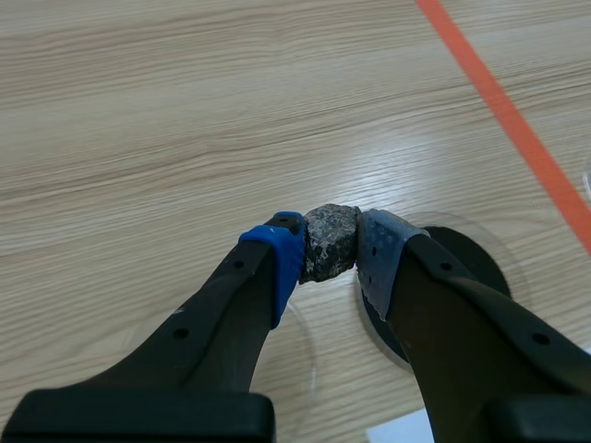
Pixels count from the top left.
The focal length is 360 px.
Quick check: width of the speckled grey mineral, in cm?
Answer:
about 1.9 cm
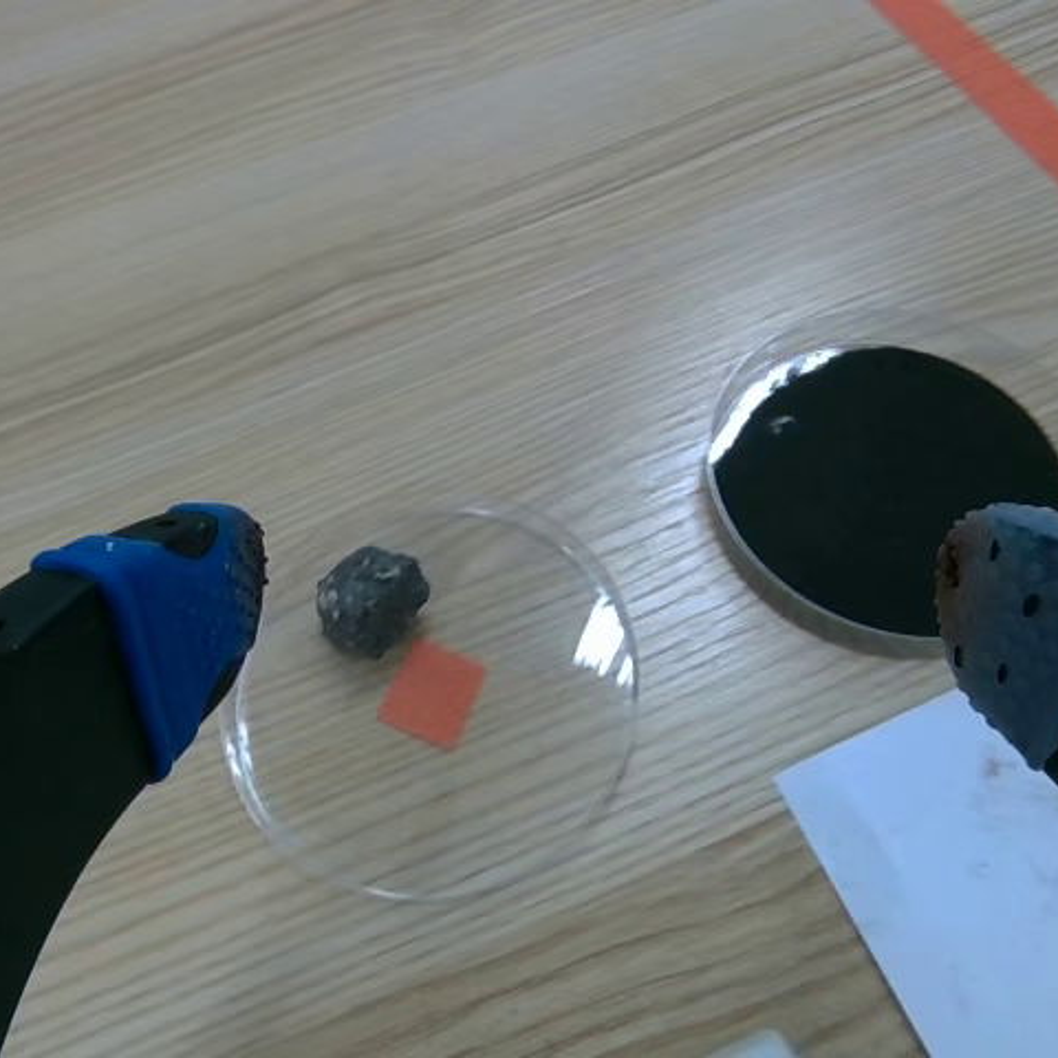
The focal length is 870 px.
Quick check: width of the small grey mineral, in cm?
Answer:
about 2.6 cm
